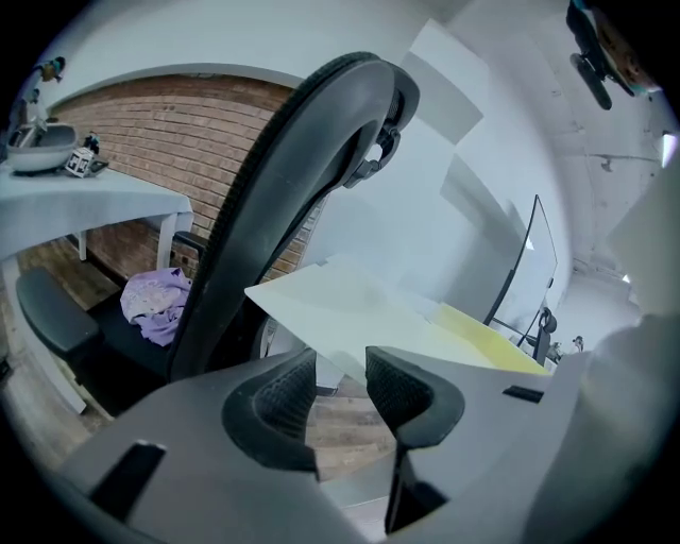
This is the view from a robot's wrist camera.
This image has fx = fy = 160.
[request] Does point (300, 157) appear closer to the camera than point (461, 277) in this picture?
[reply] yes
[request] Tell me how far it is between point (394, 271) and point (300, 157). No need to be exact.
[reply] 25 inches
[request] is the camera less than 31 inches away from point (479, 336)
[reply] yes
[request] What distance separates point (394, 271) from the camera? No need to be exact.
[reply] 26 inches
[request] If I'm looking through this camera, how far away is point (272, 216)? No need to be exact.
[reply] 4 inches
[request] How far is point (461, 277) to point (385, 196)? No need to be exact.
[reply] 34 inches
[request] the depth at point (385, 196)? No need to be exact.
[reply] 22 inches
